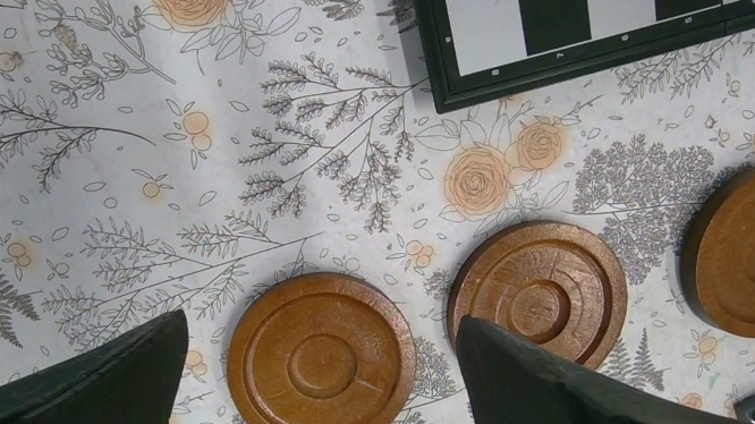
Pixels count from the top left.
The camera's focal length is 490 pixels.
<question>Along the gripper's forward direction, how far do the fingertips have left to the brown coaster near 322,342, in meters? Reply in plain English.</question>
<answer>The axial distance from the jaws to the brown coaster near 322,342 is 0.066 m.</answer>
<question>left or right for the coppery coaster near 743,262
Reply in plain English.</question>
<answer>With the gripper as reference, the coppery coaster near 743,262 sits to the right.</answer>
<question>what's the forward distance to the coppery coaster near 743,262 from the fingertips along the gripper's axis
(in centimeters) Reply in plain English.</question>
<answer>The forward offset of the coppery coaster near 743,262 from the gripper's fingertips along the gripper's axis is 11.3 cm.</answer>
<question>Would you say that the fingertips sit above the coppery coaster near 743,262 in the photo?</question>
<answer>No.</answer>
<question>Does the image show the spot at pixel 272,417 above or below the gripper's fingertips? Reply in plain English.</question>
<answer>In the image, the spot at pixel 272,417 is below the gripper's fingertips.</answer>
